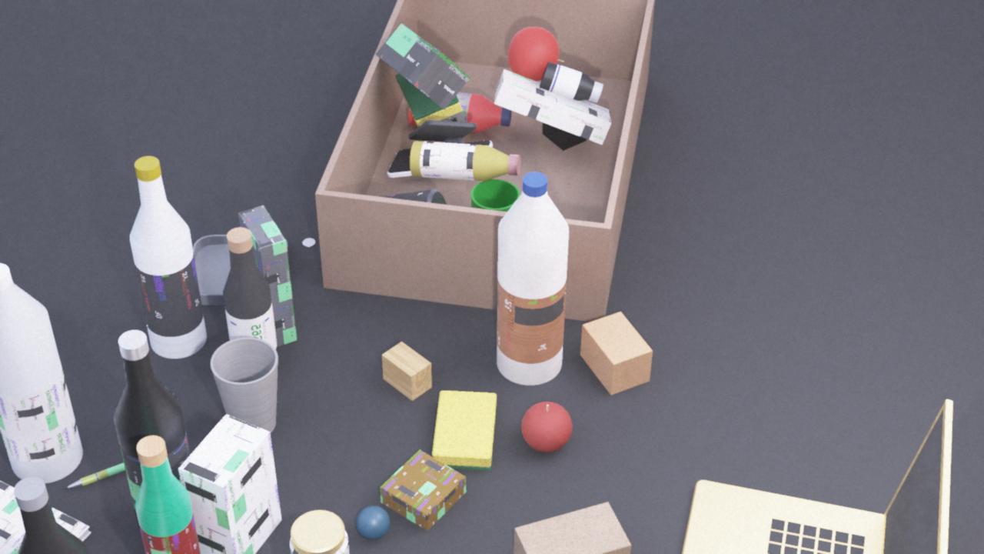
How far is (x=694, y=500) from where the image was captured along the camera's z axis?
6.130 ft

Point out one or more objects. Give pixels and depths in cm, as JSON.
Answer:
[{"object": "box", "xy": [552, 108], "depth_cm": 229.1}]

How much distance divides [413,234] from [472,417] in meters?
0.279

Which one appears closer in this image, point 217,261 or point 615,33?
point 217,261

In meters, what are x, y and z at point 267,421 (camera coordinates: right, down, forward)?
(-0.285, 0.183, 1.939)

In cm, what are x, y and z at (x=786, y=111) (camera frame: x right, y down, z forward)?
(48.1, -26.9, 249.7)

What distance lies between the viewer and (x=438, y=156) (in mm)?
2183

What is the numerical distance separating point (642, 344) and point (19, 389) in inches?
30.78

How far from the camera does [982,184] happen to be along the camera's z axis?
2.358m

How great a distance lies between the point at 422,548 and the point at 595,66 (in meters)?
1.022

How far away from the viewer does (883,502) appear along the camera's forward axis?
1884mm

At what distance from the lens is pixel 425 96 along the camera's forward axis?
2.322m

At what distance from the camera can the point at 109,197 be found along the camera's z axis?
2.321 m

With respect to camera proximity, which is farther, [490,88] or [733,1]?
[733,1]

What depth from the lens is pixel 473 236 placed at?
205.8 centimetres

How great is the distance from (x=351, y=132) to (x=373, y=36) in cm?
52.0

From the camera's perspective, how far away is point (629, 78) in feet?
8.377

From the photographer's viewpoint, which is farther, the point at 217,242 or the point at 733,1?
the point at 733,1
